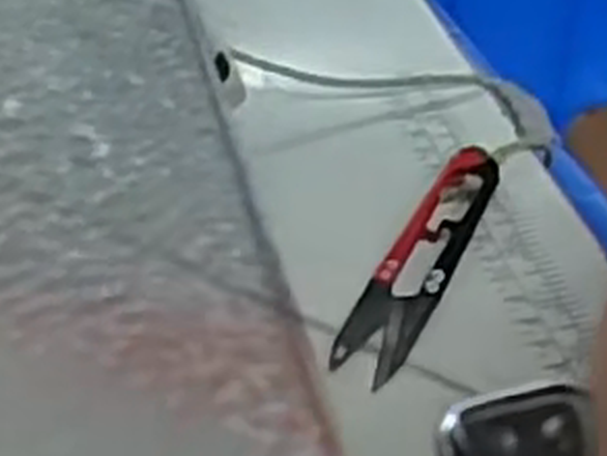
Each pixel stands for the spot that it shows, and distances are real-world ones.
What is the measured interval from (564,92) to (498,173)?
47.1 centimetres

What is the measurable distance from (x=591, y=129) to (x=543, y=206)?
0.772 feet

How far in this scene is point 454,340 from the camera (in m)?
0.39

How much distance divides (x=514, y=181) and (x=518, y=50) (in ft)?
1.37

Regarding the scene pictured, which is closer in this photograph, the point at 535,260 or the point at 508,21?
the point at 535,260

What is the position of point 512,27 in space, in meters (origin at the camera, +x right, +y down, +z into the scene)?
(0.132, -0.126, 0.832)

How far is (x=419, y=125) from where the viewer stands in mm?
471

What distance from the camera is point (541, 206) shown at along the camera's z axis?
0.44m

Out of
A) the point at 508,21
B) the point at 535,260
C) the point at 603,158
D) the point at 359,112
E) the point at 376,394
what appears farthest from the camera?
the point at 508,21

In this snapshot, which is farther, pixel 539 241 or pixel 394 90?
pixel 394 90

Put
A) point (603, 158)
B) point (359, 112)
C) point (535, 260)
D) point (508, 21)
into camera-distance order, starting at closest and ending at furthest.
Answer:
point (535, 260) → point (359, 112) → point (603, 158) → point (508, 21)

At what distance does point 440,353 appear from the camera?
381 millimetres

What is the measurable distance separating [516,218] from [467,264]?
0.03 m

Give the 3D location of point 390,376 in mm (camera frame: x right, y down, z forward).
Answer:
(25, 42, 374)

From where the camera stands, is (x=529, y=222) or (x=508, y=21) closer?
(x=529, y=222)

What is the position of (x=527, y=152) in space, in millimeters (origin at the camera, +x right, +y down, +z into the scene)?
(78, -26, 457)

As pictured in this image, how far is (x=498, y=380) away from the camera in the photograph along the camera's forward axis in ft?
1.22

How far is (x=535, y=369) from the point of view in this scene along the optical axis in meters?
0.38

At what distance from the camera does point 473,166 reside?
438mm

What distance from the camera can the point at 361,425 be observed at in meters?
0.36

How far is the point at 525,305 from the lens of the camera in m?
0.40

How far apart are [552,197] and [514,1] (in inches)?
15.97

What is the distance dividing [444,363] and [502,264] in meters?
0.05
